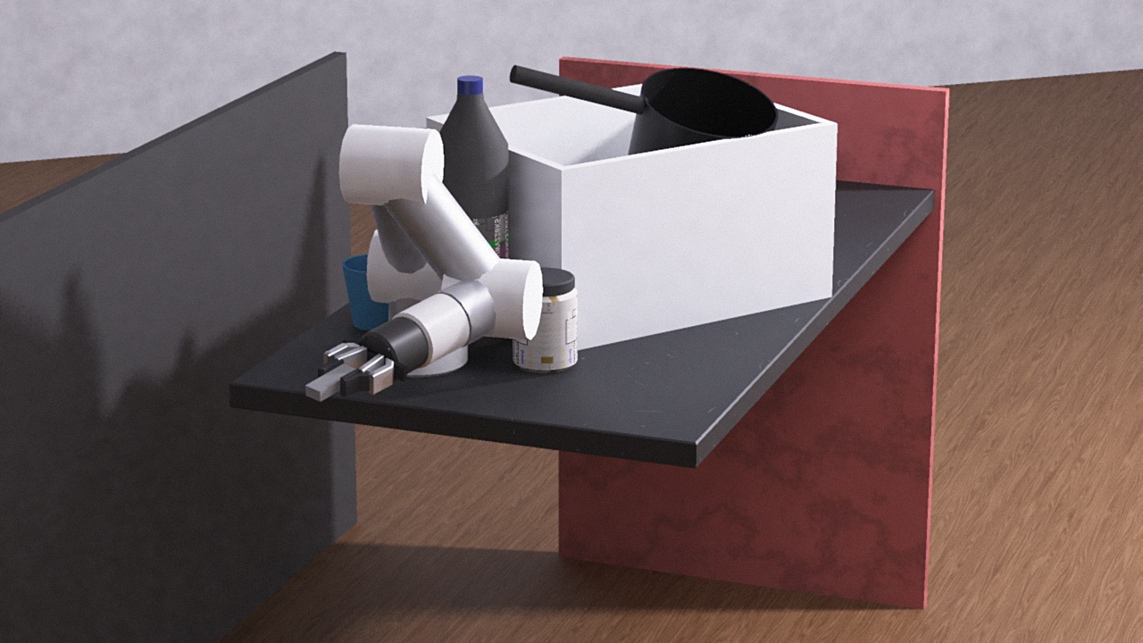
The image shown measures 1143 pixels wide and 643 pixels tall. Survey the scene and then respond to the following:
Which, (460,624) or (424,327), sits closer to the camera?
(424,327)

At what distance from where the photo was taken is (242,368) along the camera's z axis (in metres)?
4.07

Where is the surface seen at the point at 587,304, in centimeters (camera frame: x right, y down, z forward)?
(1.8, -2.0, 332.5)

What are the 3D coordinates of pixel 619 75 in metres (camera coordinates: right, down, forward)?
(0.069, -0.355, 4.129)

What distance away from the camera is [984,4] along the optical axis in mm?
7376

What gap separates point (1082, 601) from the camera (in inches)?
166.76

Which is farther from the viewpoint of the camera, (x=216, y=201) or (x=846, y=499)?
(x=846, y=499)

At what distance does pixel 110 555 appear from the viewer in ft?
12.34

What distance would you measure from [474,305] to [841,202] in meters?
1.00

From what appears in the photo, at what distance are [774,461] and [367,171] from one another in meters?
1.30

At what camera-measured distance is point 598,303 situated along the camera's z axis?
10.938 ft

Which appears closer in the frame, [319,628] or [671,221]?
[671,221]

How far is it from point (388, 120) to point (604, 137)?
3.33m

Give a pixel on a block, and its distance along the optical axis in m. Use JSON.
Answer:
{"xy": [327, 383], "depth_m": 2.961}

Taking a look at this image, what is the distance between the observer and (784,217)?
345.8 centimetres

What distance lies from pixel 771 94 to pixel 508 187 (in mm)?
830

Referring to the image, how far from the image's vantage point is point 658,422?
3099 millimetres

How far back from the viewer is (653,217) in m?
3.35
